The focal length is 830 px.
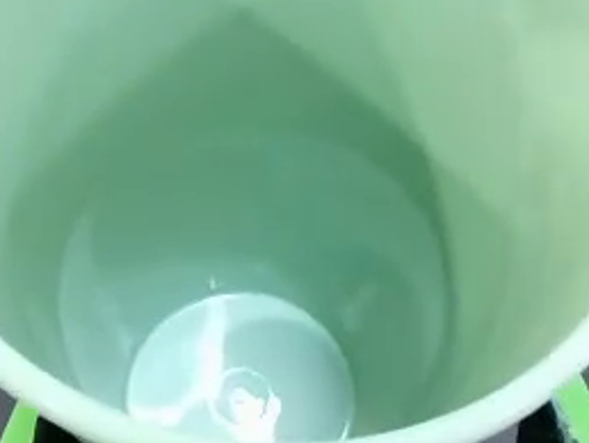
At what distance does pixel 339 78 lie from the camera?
0.452 ft

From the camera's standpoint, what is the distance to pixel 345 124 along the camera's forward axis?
5.74 inches

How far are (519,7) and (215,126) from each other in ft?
0.21

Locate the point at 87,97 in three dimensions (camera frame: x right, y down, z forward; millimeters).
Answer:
(-32, -19, 125)

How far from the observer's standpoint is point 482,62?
0.12 m

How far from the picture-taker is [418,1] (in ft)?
0.39

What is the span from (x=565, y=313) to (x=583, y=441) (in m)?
0.04

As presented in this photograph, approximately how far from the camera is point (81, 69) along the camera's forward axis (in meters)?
0.12

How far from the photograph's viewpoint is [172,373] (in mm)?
187

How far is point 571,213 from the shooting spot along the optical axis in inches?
3.90

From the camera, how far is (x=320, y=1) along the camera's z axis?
125mm

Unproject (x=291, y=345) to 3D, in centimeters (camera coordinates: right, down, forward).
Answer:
(-0.1, 2.9, 19.4)

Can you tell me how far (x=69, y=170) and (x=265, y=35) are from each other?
39mm

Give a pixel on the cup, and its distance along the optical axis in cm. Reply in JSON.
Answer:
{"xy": [259, 122], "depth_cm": 14.9}
